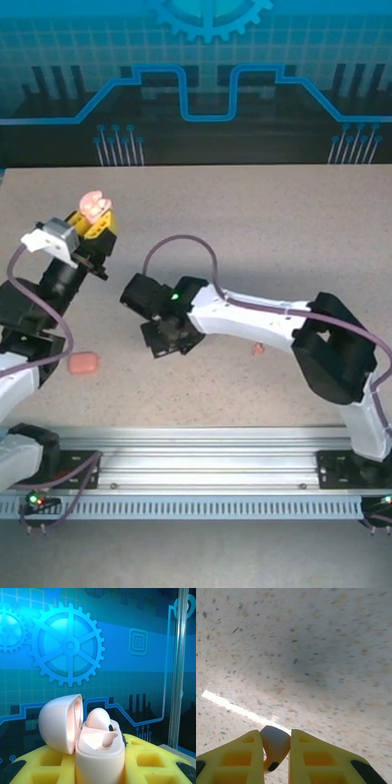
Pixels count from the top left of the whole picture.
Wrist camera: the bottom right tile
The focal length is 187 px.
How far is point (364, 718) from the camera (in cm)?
13.5
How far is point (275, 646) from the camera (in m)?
0.132
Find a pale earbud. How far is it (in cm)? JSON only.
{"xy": [273, 737], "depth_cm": 8.6}
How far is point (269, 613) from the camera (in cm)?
12.8
